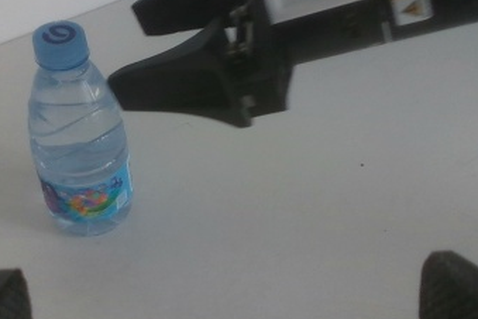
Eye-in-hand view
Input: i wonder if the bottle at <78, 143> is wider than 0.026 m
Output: Yes
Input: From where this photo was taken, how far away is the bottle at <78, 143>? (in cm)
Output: 41.7 cm
